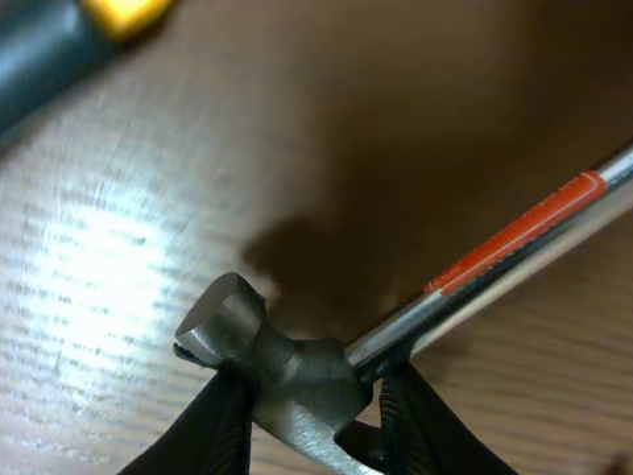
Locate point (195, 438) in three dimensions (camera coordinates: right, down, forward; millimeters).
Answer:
(-18, 29, 62)

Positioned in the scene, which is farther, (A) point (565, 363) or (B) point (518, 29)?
(A) point (565, 363)

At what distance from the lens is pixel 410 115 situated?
9.0cm

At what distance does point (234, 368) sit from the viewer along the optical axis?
0.279 feet

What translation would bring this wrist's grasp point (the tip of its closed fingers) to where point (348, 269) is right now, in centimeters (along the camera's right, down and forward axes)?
(0.9, -2.7, 0.6)

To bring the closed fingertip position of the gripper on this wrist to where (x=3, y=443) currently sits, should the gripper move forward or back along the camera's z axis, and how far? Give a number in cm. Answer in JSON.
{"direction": "forward", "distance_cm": 2.0}

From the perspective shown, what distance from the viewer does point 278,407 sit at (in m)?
0.08

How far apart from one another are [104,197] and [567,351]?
0.12 meters

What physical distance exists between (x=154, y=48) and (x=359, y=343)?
71 millimetres

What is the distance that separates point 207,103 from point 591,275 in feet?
0.32

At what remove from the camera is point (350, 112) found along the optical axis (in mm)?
90

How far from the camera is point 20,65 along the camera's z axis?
73 mm

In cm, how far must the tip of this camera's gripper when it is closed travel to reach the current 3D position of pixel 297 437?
1.1

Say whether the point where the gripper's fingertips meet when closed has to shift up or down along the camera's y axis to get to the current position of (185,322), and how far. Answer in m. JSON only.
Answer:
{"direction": "up", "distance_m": 0.017}

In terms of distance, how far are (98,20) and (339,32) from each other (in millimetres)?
44

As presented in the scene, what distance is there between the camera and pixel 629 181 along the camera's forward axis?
7.0cm

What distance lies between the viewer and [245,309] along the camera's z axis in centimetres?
8.1

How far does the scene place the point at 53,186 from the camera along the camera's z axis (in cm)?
9.3

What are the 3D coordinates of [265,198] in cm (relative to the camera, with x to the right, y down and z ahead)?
(-1.1, -0.9, 9.5)

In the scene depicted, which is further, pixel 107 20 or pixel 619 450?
pixel 619 450

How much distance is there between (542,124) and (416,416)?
2.61 inches

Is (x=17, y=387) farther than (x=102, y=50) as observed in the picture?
Yes

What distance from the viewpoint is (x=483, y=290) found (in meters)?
0.08

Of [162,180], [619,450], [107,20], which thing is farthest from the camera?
[619,450]

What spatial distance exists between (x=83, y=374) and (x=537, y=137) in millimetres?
123

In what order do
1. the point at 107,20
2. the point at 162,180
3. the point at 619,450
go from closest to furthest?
the point at 107,20, the point at 162,180, the point at 619,450

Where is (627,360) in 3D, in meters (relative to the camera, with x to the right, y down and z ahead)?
(0.081, 0.032, 0.112)
